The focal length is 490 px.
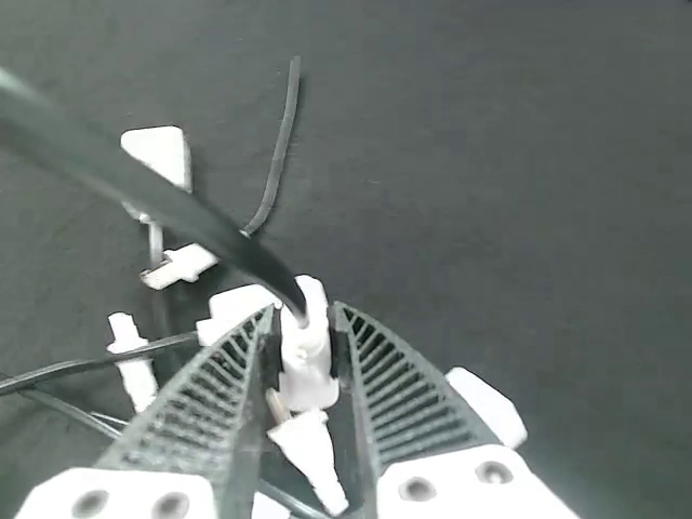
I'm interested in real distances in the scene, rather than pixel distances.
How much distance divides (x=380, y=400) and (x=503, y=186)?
20.7cm

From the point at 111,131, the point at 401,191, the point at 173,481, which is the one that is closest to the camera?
the point at 173,481

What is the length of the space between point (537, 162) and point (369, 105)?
0.346 ft

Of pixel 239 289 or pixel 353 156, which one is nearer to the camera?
pixel 239 289

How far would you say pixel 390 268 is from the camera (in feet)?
0.831

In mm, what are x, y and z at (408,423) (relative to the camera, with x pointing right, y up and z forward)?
(13, -31, 90)

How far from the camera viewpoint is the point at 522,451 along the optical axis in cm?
21.2

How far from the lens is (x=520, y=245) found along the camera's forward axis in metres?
0.257

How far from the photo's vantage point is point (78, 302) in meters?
0.249

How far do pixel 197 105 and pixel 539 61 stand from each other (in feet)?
0.720

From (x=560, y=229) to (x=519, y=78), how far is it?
0.361 ft

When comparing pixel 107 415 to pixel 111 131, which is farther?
pixel 111 131

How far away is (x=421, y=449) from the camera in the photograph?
8.4 cm

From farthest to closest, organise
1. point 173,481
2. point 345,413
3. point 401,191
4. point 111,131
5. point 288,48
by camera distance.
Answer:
1. point 288,48
2. point 111,131
3. point 401,191
4. point 345,413
5. point 173,481

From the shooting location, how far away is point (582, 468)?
0.683 feet

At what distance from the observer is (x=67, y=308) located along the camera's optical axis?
24.8 cm

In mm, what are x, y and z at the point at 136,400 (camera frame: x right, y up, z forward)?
(-89, -65, 217)

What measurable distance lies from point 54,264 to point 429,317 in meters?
0.197

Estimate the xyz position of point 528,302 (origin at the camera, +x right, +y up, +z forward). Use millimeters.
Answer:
(93, -25, 243)

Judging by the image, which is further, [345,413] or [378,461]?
[345,413]

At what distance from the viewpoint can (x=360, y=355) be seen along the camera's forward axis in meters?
0.112

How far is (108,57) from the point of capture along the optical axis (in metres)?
0.329

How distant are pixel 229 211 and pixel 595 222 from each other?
197 millimetres
